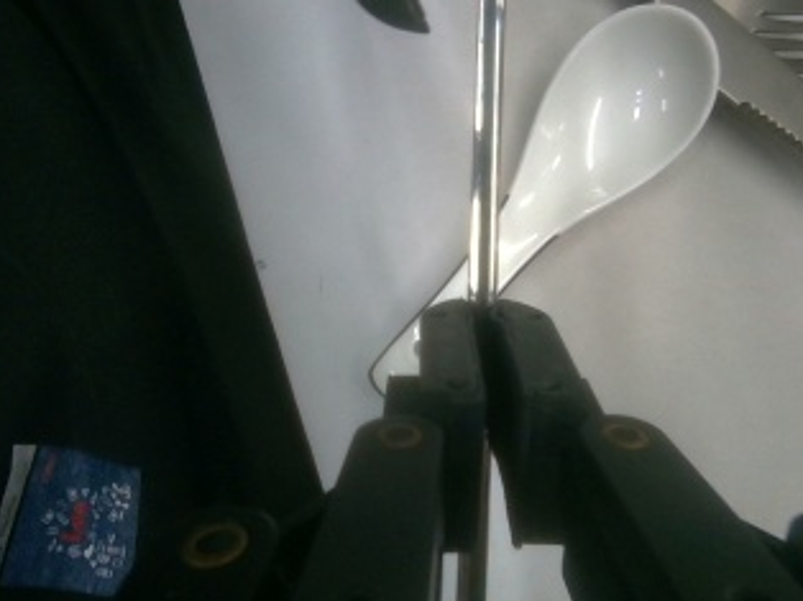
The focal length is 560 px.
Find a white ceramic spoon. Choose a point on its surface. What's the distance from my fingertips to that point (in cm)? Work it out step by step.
Where the fingertips would meet: pixel (475, 339), depth ≈ 11.2 cm
White ceramic spoon: pixel (632, 88), depth ≈ 15.6 cm
Ahead = object depth - fingertip depth = 15.6 - 11.2 = 4.4 cm
Right of the fingertips ≈ 4.8 cm
Down from the fingertips ≈ -6.8 cm
Total distance = sqrt(ahead^2 + right^2 + down^2) = sqrt(4.4^2 + 4.8^2 + (-6.8)^2) = 9.4 cm
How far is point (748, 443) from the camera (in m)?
0.17
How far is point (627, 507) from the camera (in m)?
0.05
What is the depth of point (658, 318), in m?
0.17
